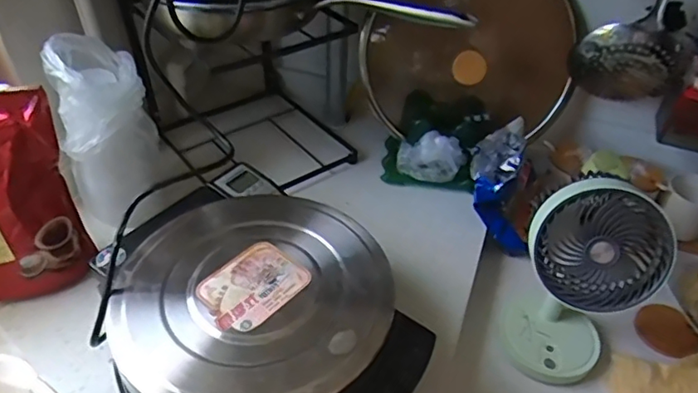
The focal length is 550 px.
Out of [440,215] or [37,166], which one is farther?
[440,215]

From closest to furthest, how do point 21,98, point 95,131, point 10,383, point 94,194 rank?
point 10,383
point 21,98
point 95,131
point 94,194

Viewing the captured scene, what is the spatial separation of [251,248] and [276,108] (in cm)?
48.6

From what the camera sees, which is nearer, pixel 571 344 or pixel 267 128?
pixel 571 344

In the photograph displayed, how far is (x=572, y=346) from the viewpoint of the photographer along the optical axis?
683 millimetres

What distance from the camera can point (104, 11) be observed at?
73.9 centimetres

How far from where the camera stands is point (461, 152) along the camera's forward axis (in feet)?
2.726

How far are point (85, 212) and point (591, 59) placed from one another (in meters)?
0.733

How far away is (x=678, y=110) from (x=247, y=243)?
0.629 metres

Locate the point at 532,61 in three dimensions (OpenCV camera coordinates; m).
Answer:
(0.309, -0.228, 0.914)

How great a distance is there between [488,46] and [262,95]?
0.426 meters

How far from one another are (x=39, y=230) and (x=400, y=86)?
59.5cm

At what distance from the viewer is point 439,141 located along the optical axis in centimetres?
83.0

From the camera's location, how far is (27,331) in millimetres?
654

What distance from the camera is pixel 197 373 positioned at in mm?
491

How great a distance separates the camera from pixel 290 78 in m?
1.021

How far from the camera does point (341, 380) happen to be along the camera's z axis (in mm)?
496

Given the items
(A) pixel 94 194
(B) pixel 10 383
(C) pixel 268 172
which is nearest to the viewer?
(B) pixel 10 383

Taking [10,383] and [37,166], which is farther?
[37,166]

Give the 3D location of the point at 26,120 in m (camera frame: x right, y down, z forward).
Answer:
(-0.341, -0.080, 0.599)

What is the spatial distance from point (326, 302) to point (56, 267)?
347 mm

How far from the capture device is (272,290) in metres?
0.561

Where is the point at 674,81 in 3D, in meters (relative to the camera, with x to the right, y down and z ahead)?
(0.458, -0.161, 0.755)
